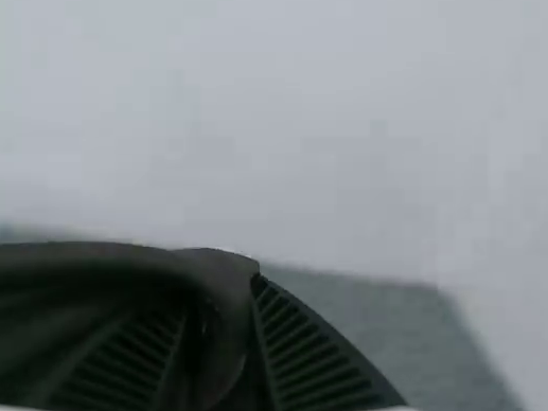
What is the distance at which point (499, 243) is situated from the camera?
74.8cm

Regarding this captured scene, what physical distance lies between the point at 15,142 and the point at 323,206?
386 mm

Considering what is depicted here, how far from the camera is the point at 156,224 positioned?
0.613m

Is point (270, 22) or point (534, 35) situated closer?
point (270, 22)

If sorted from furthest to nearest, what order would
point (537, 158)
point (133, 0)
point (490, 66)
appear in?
point (537, 158), point (490, 66), point (133, 0)

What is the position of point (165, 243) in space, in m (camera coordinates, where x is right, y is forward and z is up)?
(-0.143, 0.631, -0.050)

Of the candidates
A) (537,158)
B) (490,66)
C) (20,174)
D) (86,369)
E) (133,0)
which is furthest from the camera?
(537,158)

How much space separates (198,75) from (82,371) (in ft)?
1.587

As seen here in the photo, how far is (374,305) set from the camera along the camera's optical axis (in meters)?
0.670

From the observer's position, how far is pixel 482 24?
0.577m

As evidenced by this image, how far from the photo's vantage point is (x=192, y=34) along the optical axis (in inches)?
20.06

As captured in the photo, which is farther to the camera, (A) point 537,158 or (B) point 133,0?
(A) point 537,158

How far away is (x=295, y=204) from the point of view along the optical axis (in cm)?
64.7

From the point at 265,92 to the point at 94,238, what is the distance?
0.283 meters

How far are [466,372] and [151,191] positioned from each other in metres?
0.456

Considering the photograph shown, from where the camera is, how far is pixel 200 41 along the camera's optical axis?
1.691 feet

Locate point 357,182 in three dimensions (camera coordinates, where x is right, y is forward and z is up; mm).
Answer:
(114, 653, 31)

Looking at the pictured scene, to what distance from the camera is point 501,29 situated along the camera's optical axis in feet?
1.916

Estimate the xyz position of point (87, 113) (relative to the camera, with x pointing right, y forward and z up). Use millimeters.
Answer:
(-208, 525, 102)

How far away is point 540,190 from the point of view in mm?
704

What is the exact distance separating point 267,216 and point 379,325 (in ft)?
0.672

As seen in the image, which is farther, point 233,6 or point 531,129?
point 531,129

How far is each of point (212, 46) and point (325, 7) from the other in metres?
0.133
